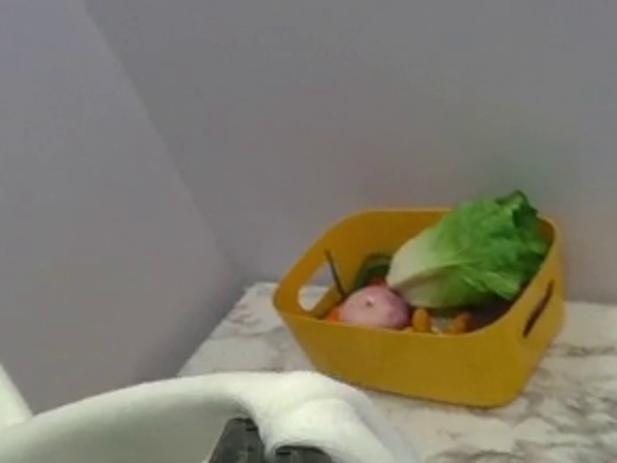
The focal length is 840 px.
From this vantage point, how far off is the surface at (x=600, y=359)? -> Along the camera's viewing axis, the surface at (x=600, y=359) is 87.0cm out.
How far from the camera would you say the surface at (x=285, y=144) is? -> The distance between the lens and the surface at (x=285, y=144) is 106.4cm.
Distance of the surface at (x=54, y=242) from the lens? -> The camera sees the surface at (x=54, y=242) at a depth of 103.9cm.
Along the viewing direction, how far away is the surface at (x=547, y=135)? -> The distance from the camera to the surface at (x=547, y=135) is 86.0cm.
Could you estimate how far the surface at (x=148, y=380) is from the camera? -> The photo places the surface at (x=148, y=380) at a depth of 115.0cm.
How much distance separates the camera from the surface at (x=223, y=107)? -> The distance between the camera and the surface at (x=223, y=107) comes out to 108.3cm.
